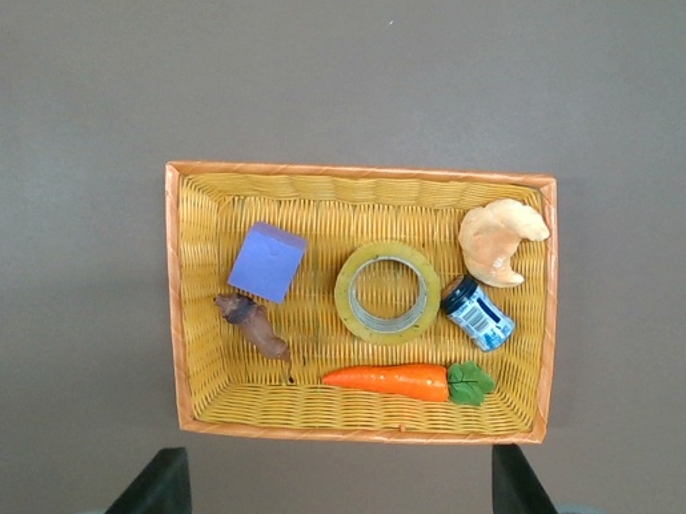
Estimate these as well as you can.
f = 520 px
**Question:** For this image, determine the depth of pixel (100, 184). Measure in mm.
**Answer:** It's 590 millimeters away.

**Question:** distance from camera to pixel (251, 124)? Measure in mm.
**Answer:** The camera is 573 millimeters from pixel (251, 124).

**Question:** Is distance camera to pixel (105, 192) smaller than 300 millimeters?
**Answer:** no

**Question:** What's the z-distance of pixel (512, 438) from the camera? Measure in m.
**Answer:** I'd say 0.529 meters.

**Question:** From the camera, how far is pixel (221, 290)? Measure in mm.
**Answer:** Estimated at 581 millimeters.

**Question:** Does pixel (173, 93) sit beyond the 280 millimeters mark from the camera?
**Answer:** yes

